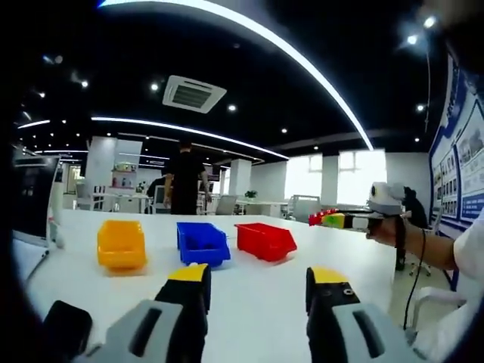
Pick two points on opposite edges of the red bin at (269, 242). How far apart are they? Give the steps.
Actual size: about 18.7 cm
Opposite edges: (237, 235), (295, 250)
Apparent size = sqrt((295 - 237)^2 + (250 - 235)^2) = 60 px
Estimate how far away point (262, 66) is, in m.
1.80
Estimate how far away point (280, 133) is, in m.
4.33
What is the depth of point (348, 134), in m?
3.61
